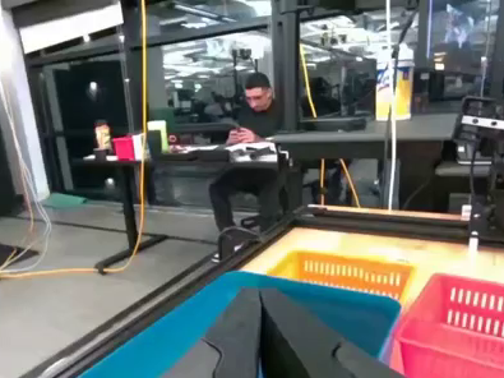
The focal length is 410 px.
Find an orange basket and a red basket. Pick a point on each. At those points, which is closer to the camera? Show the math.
Orange basket: pixel (375, 276), depth ≈ 50.0 cm
Red basket: pixel (480, 336), depth ≈ 42.1 cm
Compare the depths: 42.1 < 50.0
Closer: red basket
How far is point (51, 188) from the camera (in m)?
4.87
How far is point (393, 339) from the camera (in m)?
0.34
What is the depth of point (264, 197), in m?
2.82
